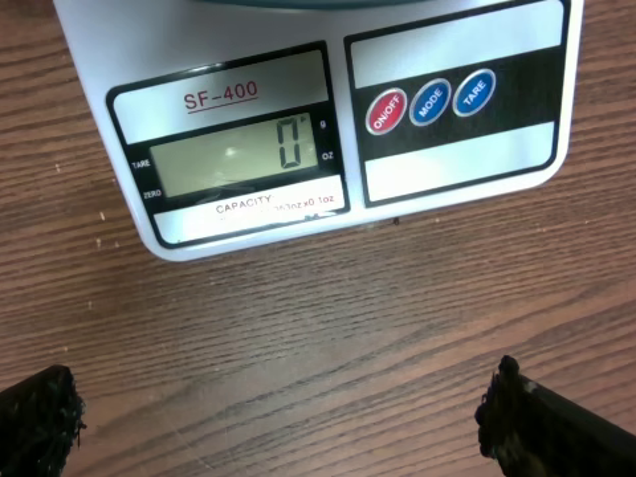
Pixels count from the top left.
In terms of distance to the camera, which is greater: pixel column 33, row 358 or pixel column 62, row 45?
[A] pixel column 33, row 358 [B] pixel column 62, row 45

A

In terms of distance to the camera, which is greater: pixel column 282, row 260 or the scale at pixel column 448, row 146?
[A] pixel column 282, row 260 [B] the scale at pixel column 448, row 146

A

The scale at pixel column 448, row 146 is how far from pixel column 282, row 260?
[A] 2.9 inches [B] 6.3 inches

A

